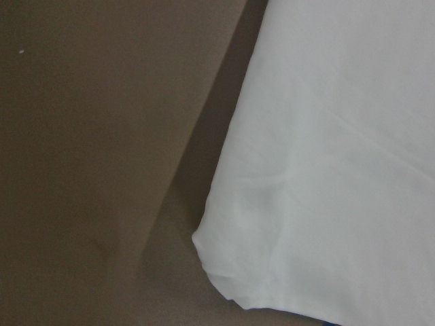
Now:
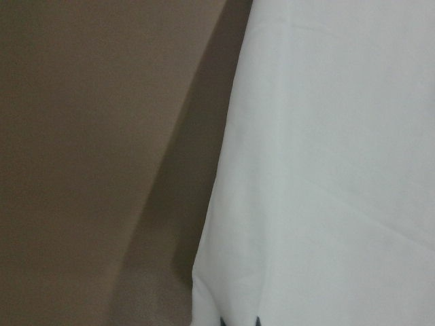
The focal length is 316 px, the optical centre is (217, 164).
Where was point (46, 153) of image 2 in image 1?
[112, 99]
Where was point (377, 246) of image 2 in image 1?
[425, 202]
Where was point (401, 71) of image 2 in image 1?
out of view
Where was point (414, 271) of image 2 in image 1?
out of view
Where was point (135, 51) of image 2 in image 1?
out of view
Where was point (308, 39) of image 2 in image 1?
out of view
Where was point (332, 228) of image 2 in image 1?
[382, 182]
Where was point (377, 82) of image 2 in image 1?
[430, 34]
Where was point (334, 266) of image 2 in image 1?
[384, 219]
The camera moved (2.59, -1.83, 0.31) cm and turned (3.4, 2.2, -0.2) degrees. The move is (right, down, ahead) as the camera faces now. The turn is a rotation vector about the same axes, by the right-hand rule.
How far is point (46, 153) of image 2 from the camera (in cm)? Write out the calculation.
In image 1: (112, 99)
Lens distortion: small
Without the rotation = (112, 99) rotated by (-3.4, -2.2, 0.2) degrees = (100, 117)
Parallax in x = 100 − 46 = 54 px
Pixels from centre = 100 − 217 = -117 px
Depth = (focal length × move right − pixels from centre × move ahead) ÷ parallax = (316 × 2.59 − (-117) × 0.31) ÷ 54 = (818.44 − (-36.27)) ÷ 54 = 854.71 ÷ 54 = 15.8 cm
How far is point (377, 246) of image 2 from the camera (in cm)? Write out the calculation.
In image 1: (425, 202)
Lens distortion: small
Without the rotation = (425, 202) rotated by (-3.4, -2.2, 0.2) degrees = (410, 221)
Parallax in x = 410 − 377 = 33 px
Pixels from centre = 410 − 217 = 193 px
Depth = (focal length × move right − pixels from centre × move ahead) ÷ parallax = (316 × 2.59 − 193 × 0.31) ÷ 33 = (818.44 − 59.83) ÷ 33 = 758.61 ÷ 33 = 23.0 cm
